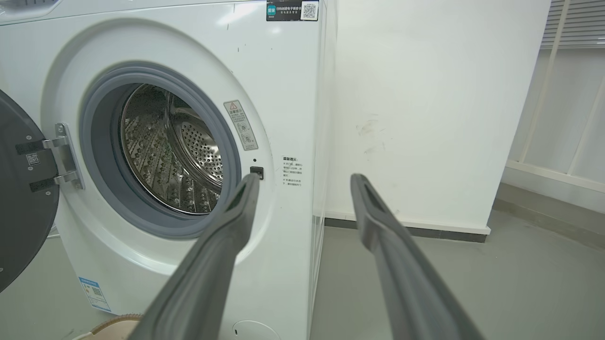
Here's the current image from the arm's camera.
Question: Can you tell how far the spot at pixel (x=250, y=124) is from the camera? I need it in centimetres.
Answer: 37.1 centimetres

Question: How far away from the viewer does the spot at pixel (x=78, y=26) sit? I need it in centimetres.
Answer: 35.3 centimetres

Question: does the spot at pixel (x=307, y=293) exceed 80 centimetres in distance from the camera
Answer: no

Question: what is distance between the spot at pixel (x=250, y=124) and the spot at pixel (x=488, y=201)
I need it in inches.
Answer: 41.0 inches

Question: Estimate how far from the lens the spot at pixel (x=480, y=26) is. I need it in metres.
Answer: 0.755 metres

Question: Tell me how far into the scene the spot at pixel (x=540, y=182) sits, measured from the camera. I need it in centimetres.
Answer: 125.4 centimetres

